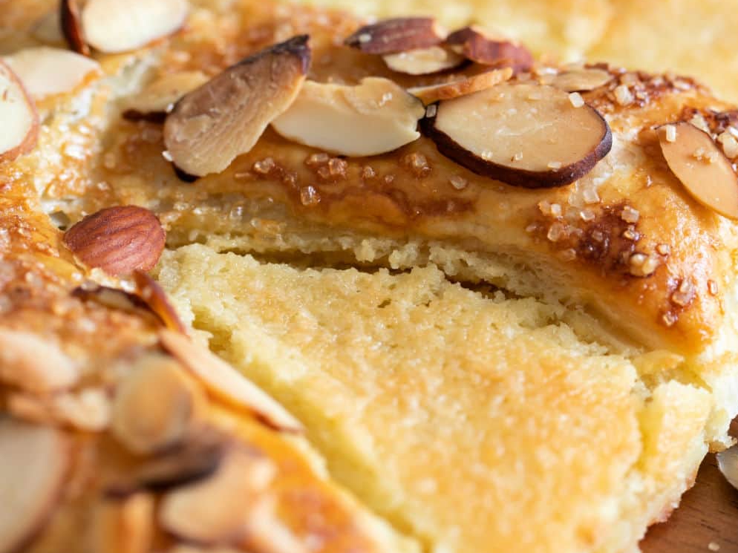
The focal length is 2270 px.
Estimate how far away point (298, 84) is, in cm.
27.4
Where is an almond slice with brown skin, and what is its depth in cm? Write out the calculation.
Location: (520, 135)
Endpoints: (422, 125), (611, 145)
Span in pixels = sqrt((611 - 422)**2 + (145 - 125)**2) = 190 px
Real span ~ 2.2 cm
Depth = focal length * real span / span in pixels = 2270 * 2.2 / 190 = 26.3 cm
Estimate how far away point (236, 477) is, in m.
0.232
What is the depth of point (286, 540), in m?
0.229
